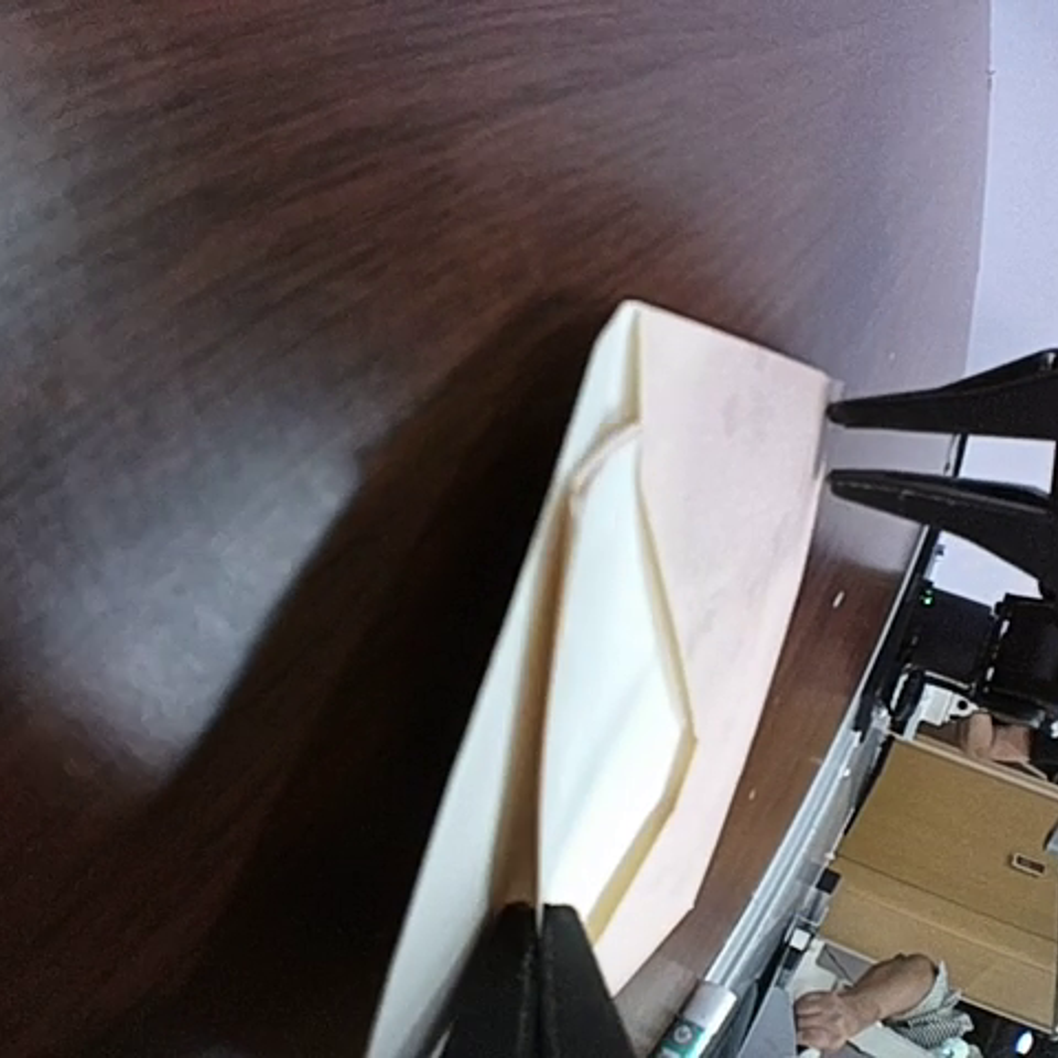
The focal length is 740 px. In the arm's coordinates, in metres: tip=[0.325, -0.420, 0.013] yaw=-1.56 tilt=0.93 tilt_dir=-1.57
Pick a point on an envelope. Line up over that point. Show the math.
Envelope: pixel (616, 710)
Going straight down, the gripper lands at: (493, 908)
Error right in the image ~ 0.026 m
Error up in the image ~ 0.022 m
Image right, in the arm's axes = (cos(yaw), sin(yaw)) = (cos(-1.56), sin(-1.56)) = (0.011, -1.000)
Image up, in the arm's axes = (-sin(yaw), cos(yaw)) = (1.000, 0.011)
Move = error right * image right + error up * image up = 0.026 * (0.011, -1.000) + 0.022 * (1.000, 0.011) = (0.022, -0.026) m
New position = tip + move = (0.325, -0.420) + (0.022, -0.026) = (0.347, -0.446) m
Length of the move = sqrt(0.022**2 + (-0.026)**2) = 0.034 m
Lined up already (within 0.02 m)? 0.034 >= 0.02, so no
